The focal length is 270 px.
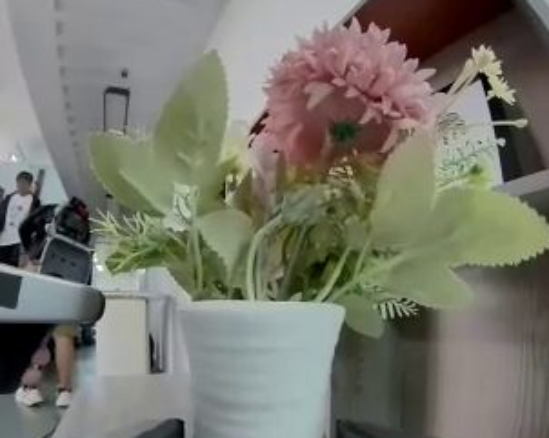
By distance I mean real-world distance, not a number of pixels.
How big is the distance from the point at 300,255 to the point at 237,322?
0.043 meters

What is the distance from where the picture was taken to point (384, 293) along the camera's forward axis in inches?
4.48

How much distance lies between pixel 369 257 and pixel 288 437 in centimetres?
7.8

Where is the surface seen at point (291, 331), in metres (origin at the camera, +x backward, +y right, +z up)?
(-0.084, 0.006, -0.036)

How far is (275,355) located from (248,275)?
0.119 ft

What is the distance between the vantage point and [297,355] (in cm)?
8.3

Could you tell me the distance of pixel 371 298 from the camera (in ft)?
0.371

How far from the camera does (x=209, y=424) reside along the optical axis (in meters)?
0.078

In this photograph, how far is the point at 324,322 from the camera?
9.0 centimetres

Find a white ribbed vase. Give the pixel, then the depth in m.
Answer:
[253,402], 0.078 m

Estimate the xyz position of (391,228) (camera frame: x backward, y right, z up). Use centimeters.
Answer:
(-11.6, 5.1, -0.3)

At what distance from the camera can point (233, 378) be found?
0.080m

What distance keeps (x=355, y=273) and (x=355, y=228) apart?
1.9 cm

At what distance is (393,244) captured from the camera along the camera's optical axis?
116mm

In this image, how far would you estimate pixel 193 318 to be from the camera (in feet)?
0.287
